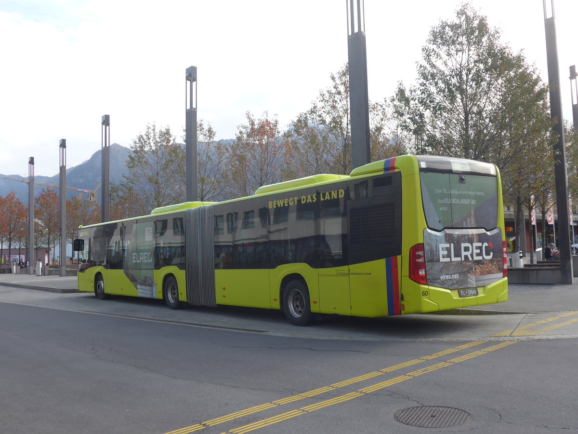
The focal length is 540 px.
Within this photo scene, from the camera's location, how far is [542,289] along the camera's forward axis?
17.1 m

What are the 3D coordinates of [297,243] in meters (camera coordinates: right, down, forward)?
(0.18, 0.57, 11.73)

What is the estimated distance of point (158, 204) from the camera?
102 feet

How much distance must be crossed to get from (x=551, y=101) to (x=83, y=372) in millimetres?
17166

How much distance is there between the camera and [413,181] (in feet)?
30.8

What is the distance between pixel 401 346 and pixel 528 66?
40.4ft

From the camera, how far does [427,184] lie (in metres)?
9.59

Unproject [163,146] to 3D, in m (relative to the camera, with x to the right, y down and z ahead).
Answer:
(-7.47, -4.19, 31.98)

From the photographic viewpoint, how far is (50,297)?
2267 centimetres

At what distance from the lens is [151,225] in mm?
17828

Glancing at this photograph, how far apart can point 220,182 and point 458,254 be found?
2242 centimetres

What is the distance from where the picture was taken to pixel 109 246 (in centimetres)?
2031

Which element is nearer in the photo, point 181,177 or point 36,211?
point 181,177

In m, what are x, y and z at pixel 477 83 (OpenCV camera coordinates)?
(5.87, -4.17, 16.81)

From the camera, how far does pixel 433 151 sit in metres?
18.0

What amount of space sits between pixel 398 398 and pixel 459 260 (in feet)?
15.5

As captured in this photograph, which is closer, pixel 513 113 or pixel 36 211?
pixel 513 113

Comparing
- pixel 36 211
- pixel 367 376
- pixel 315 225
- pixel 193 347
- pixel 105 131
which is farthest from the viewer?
pixel 36 211

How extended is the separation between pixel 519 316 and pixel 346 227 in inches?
179

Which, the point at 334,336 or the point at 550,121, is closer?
the point at 334,336

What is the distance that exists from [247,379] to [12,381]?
3216mm

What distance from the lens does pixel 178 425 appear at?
5.10 metres

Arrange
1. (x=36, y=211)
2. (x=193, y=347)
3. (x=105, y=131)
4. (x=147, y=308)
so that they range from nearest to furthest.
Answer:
(x=193, y=347) < (x=147, y=308) < (x=105, y=131) < (x=36, y=211)
